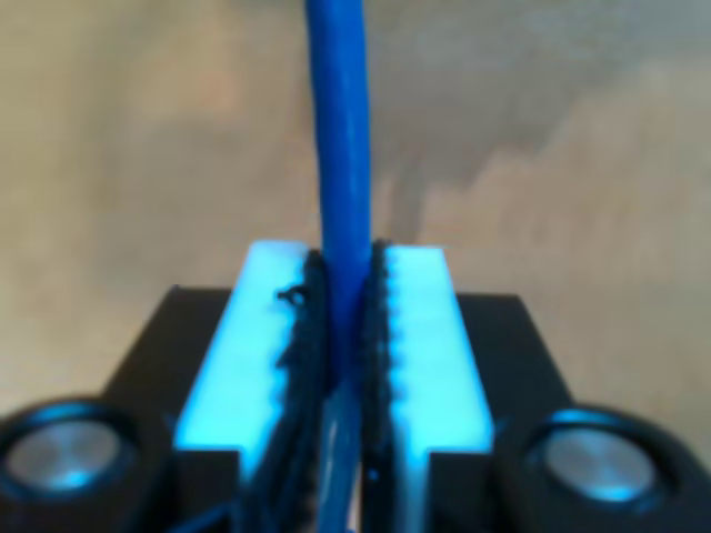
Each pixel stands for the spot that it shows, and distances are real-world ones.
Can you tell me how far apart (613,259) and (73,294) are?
15.1cm

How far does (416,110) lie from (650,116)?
53 mm

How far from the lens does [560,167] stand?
0.533 ft

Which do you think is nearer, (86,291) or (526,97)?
(526,97)

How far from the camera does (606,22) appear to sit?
0.146 metres

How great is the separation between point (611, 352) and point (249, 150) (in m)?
0.110

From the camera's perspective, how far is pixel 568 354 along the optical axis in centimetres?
18.7

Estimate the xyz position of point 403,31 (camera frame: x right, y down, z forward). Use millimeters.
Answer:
(9, -52, 152)

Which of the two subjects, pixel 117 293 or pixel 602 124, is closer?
pixel 602 124

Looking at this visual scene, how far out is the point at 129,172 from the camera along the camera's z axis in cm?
17.8

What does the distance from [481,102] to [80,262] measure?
11.9 cm

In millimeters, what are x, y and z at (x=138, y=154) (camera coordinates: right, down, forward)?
(-58, -28, 175)

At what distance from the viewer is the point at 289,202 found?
176 millimetres

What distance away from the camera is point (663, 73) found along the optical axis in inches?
5.86

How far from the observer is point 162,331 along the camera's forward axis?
81 millimetres

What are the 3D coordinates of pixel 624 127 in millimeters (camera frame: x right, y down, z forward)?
(60, -31, 156)

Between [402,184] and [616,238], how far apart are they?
2.15 inches

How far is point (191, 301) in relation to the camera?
8.8 cm

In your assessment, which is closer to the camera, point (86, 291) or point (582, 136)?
point (582, 136)

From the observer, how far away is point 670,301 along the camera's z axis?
0.175 metres
